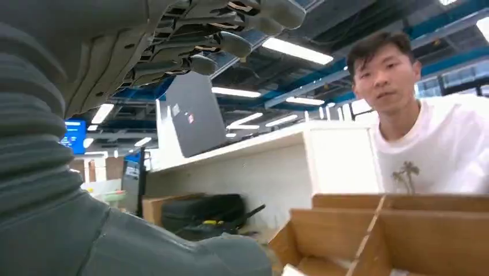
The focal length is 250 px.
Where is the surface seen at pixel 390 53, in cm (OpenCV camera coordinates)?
(35.2, -22.4, 61.8)

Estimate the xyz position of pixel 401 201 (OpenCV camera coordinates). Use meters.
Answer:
(0.137, 0.054, 0.223)

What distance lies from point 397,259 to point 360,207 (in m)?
0.059

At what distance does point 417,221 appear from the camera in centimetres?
18.7

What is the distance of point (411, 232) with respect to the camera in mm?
191

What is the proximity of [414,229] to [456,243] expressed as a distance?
26mm

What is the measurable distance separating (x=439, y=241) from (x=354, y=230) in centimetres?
6.3

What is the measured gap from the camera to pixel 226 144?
585 millimetres

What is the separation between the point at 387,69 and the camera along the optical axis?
2.035 ft

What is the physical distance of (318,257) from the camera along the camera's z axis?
260 mm

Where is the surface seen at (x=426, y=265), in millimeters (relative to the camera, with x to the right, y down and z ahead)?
(135, 95, 188)

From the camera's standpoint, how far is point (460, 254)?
0.173 metres

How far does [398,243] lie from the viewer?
19.9 cm

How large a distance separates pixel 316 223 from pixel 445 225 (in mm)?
108

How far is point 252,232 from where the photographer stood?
2.412 feet

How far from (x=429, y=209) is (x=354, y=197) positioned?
0.065 metres

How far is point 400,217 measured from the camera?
195 millimetres
